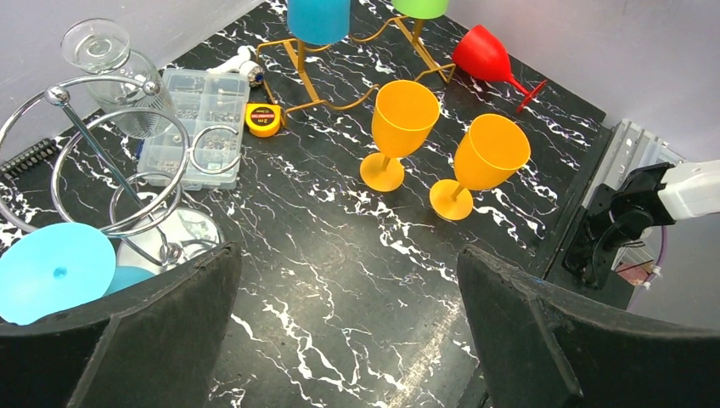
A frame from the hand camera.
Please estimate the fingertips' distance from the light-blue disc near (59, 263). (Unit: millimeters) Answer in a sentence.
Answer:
The gap between the jaw tips and the light-blue disc near (59, 263) is about 234 mm.
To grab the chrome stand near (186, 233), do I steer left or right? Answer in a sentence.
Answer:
Measured against the claw, the chrome stand near (186, 233) lies left.
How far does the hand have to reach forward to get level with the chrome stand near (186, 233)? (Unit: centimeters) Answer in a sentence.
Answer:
The along-axis distance from the fingertips to the chrome stand near (186, 233) works out to 21.5 cm.
